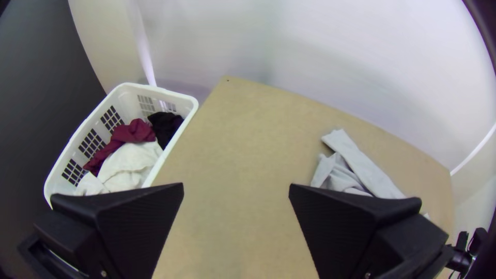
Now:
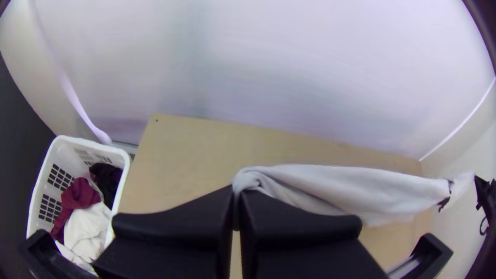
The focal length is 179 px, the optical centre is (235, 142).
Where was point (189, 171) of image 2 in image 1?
[254, 118]
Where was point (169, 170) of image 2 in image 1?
[235, 114]
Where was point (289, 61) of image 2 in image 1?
[340, 48]
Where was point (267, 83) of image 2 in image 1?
[323, 65]
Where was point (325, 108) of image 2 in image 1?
[367, 96]
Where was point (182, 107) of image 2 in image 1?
[248, 78]
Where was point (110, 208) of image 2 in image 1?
[162, 148]
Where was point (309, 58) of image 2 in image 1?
[356, 48]
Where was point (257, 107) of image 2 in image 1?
[312, 86]
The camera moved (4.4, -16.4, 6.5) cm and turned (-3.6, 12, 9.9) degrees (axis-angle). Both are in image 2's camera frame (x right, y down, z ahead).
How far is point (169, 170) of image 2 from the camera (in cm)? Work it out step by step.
Same point in image 1: (235, 114)
Lens distortion: small
Corrected for the turn = (235, 114) rotated by (3.6, -12, -9.9) degrees = (191, 105)
Parallax in y = 105 − 170 = -65 px
Pixels from centre = 105 − 142 = -37 px
Depth = (focal length × move down − pixels from centre × move ahead) ÷ parallax = (179 × (-16.4) − (-37) × 6.5) ÷ (-65) = (-2935.6 − (-240.5)) ÷ (-65) = -2695.1 ÷ (-65) = 41.5 cm
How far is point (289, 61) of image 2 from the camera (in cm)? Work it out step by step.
Same point in image 1: (340, 48)
Lens distortion: too large to triangulate
Estimated depth ≈ 39.1 cm
